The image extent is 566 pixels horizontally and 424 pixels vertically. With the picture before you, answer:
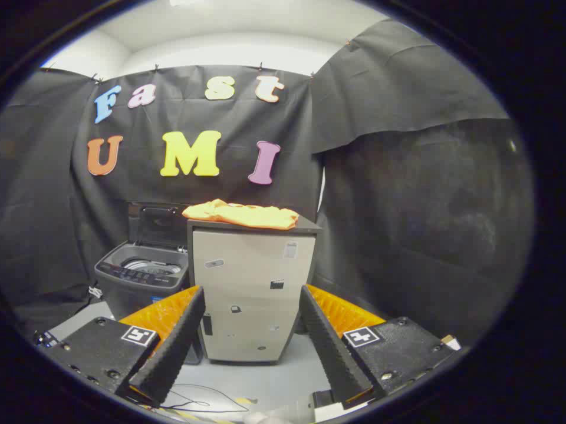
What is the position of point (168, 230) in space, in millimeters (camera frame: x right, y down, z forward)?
(-513, 96, 741)

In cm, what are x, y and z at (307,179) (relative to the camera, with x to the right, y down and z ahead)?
(14.8, -22.1, 110.5)

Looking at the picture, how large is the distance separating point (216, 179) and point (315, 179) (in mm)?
576

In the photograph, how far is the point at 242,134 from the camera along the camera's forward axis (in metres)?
1.032

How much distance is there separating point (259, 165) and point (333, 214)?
0.527m

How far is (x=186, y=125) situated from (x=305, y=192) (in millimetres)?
869

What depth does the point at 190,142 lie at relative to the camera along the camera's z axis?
954mm

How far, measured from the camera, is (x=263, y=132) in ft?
3.468

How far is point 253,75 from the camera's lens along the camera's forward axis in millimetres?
977

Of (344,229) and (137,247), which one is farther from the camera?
(344,229)

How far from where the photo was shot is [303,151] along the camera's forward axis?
1102 millimetres

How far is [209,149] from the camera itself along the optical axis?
984mm

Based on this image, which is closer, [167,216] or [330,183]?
[167,216]

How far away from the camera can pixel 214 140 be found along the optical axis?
98.6cm

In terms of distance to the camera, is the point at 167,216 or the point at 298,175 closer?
the point at 167,216

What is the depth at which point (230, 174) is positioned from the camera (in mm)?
1041

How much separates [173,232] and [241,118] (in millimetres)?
838
